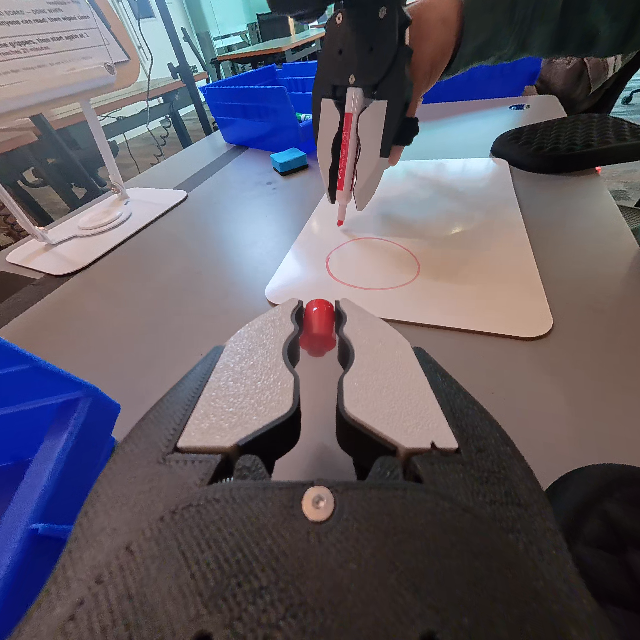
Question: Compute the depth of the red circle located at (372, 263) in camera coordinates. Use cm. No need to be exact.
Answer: 26

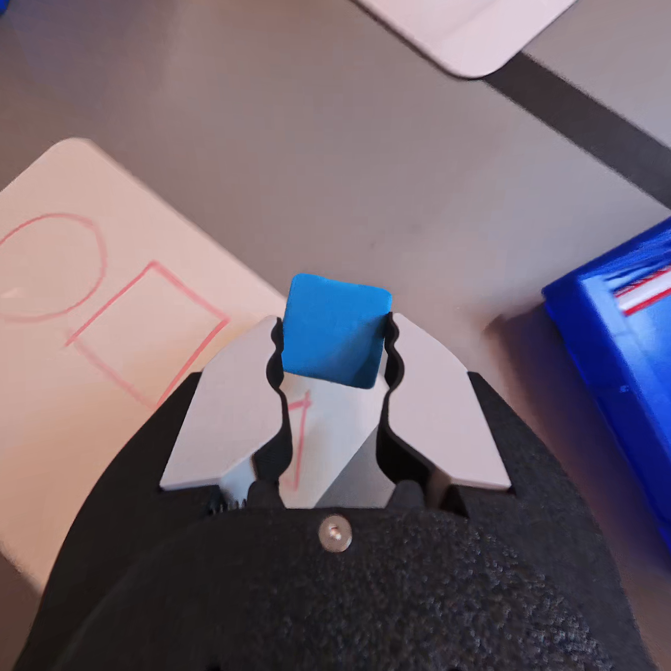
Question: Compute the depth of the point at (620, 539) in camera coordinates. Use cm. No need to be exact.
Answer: 17

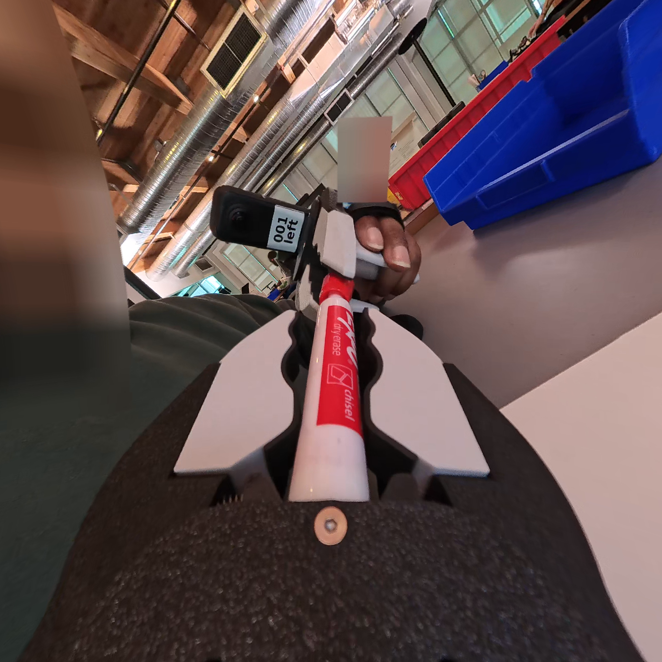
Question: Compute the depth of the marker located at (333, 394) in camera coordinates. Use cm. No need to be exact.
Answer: 8

